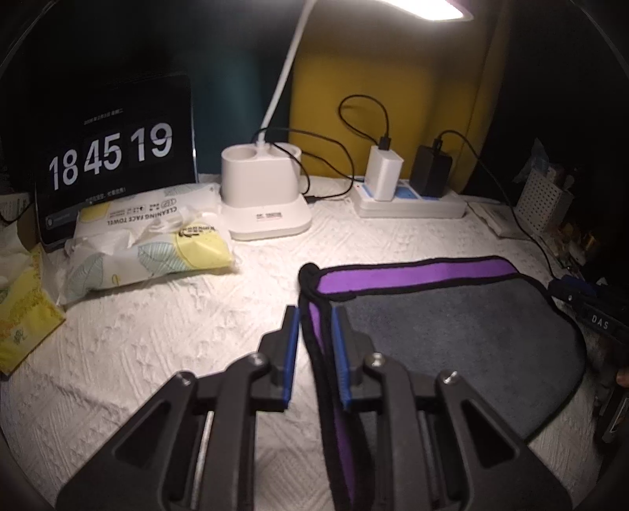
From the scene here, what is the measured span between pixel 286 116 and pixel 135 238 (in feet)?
0.772

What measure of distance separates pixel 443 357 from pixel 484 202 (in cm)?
36.5

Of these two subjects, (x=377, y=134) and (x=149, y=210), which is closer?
(x=149, y=210)

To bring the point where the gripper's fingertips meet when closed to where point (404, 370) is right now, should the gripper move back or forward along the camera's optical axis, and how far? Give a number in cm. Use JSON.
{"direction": "back", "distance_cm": 5.9}

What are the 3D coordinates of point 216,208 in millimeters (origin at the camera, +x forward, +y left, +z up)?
(224, 96, 46)

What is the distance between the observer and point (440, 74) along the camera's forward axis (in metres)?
0.222

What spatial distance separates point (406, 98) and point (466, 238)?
0.681ft

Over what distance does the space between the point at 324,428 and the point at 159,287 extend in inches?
6.71

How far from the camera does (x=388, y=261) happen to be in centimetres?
23.6

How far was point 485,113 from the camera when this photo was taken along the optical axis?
252 mm

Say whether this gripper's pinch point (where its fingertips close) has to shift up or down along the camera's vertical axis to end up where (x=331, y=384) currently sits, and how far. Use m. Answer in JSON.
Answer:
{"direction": "down", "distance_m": 0.048}

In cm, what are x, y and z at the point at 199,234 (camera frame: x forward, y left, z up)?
(18.5, 9.5, 1.6)

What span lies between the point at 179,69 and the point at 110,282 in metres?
0.260

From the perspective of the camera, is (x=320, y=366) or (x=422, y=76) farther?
(x=422, y=76)

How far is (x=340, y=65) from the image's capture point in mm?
228

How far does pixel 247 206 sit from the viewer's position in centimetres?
26.0

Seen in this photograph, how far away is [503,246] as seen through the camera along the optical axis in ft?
0.940

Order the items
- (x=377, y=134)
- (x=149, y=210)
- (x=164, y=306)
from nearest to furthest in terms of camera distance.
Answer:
(x=164, y=306) → (x=149, y=210) → (x=377, y=134)

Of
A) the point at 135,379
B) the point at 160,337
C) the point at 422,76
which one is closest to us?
the point at 135,379

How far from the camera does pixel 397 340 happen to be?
16.4 centimetres

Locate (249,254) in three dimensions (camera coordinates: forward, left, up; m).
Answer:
(0.222, 0.059, 0.001)

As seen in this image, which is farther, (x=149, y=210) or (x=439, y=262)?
(x=439, y=262)

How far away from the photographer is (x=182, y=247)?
174 millimetres

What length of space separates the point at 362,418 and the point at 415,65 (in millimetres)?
369

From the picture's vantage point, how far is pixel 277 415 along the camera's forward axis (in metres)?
0.122

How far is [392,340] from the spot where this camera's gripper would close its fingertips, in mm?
74

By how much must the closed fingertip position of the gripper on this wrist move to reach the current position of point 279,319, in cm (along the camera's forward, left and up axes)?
(4.5, 2.5, -1.4)
